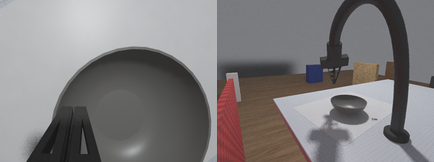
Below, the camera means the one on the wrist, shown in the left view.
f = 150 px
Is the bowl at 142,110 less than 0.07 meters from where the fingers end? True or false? false
